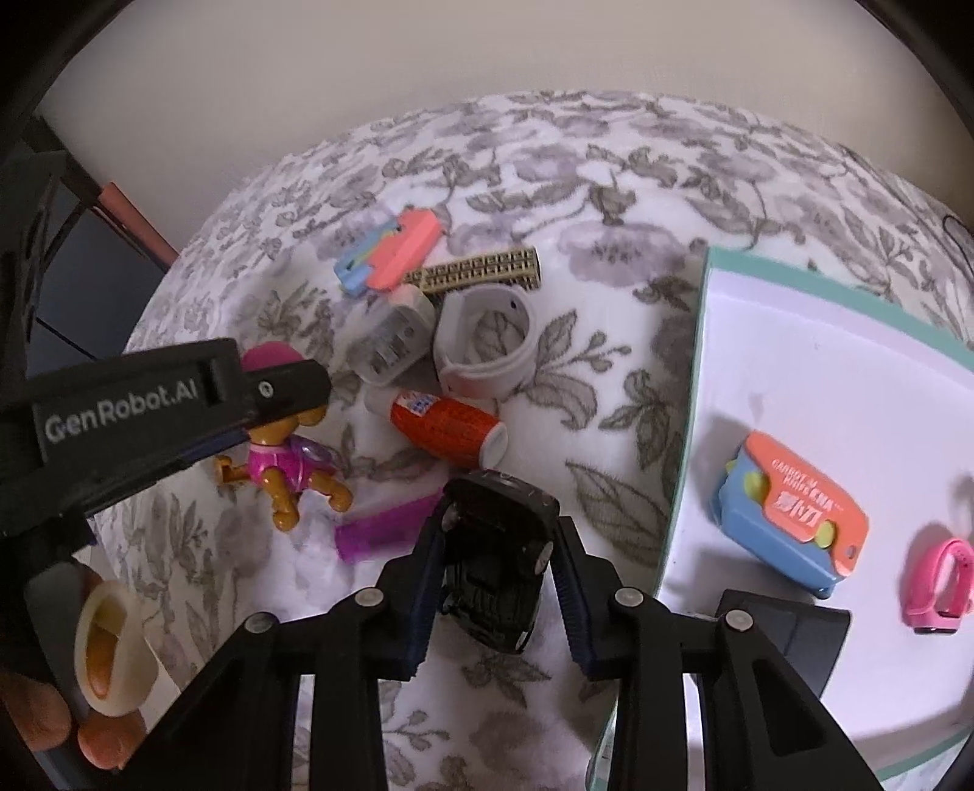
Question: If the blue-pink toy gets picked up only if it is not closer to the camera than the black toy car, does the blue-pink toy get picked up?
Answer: Yes.

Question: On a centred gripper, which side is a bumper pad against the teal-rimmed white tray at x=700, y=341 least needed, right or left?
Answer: Left.

